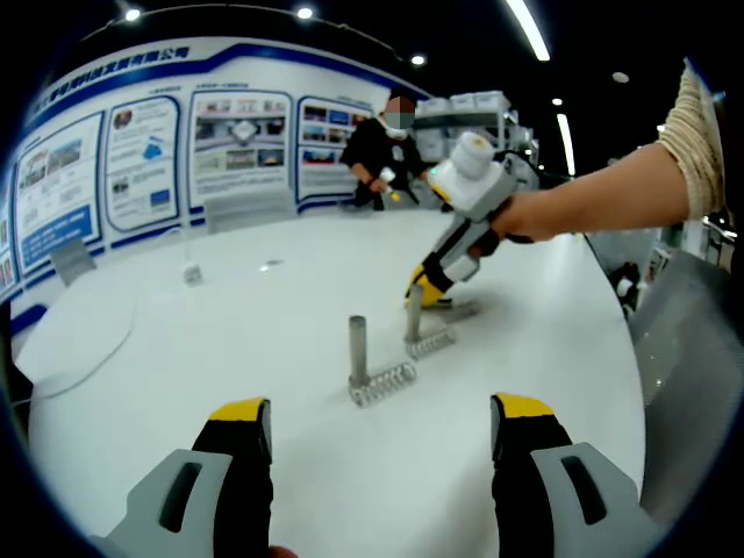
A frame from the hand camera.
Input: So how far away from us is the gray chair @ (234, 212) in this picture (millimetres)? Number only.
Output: 874
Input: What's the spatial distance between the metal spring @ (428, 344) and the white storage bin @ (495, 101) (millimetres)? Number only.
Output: 2499
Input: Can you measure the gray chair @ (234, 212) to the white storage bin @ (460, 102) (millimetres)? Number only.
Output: 2384
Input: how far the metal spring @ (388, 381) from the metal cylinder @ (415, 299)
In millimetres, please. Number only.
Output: 77
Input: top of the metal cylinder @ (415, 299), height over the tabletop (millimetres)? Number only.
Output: 57
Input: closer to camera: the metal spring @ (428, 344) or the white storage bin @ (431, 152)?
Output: metal spring
